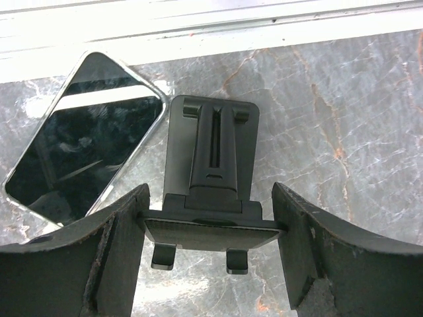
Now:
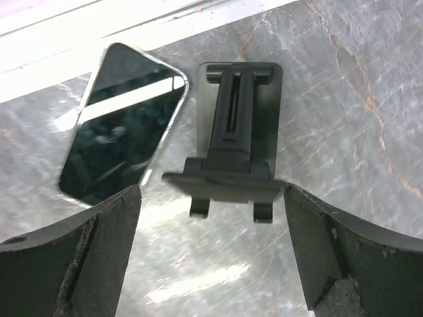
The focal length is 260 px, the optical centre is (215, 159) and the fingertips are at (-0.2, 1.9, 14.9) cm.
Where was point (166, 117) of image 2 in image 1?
[138, 136]
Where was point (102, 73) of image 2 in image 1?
[76, 79]
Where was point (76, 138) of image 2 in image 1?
[36, 140]
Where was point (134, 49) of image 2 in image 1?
[115, 62]
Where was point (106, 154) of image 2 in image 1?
[67, 162]
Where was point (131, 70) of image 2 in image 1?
[108, 82]
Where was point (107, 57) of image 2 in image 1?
[84, 64]
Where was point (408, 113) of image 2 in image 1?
[372, 169]
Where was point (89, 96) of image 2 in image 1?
[59, 99]
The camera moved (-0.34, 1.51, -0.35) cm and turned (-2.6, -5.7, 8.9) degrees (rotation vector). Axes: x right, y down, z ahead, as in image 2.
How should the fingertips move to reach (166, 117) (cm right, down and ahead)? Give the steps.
Match in image 1: (138, 136)
Lens distortion: small
Corrected for the turn = (138, 136) rotated by (2.6, 5.7, -8.9) degrees = (162, 135)
Shift in y = 135 − 117 = 18 px
Pixels from centre = 135 − 159 = -24 px
Depth = (focal length × move down − pixels from centre × move ahead) ÷ shift = (260 × 1.51 − (-24) × (-0.35)) ÷ 18 = (392.6 − 8.4) ÷ 18 = 384.2 ÷ 18 = 21.3 cm
Right of the camera = (x − centre x) × depth ÷ focal length = (166 − 215) × 21.3 ÷ 260 = -4.0 cm
Down from the camera = (y − centre y) × depth ÷ focal length = (117 − 159) × 21.3 ÷ 260 = -3.4 cm
Offset = (right, down, depth) − fingertips = (-4.0, -3.4, 21.3) − (-0.2, 1.9, 14.9) = (-3.8, -5.3, 6.4) cm
Would closing now pinch that exact spot? no
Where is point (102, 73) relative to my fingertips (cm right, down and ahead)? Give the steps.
Match in image 1: (76, 79)
Lens distortion: small
Corrected for the turn = (76, 79) rotated by (2.6, 5.7, -8.9) degrees = (95, 90)
Shift in y = 90 − 73 = 17 px
Pixels from centre = 90 − 159 = -69 px
Depth = (focal length × move down − pixels from centre × move ahead) ÷ shift = (260 × 1.51 − (-69) × (-0.35)) ÷ 17 = (392.6 − 24.15) ÷ 17 = 368.45 ÷ 17 = 21.7 cm
Right of the camera ≈ -9.6 cm
Down from the camera ≈ -7.2 cm
Offset = (right, down, depth) − fingertips = (-9.6, -7.2, 21.7) − (-0.2, 1.9, 14.9) = (-9.4, -9.1, 6.8) cm
Would closing now pinch that exact spot? no
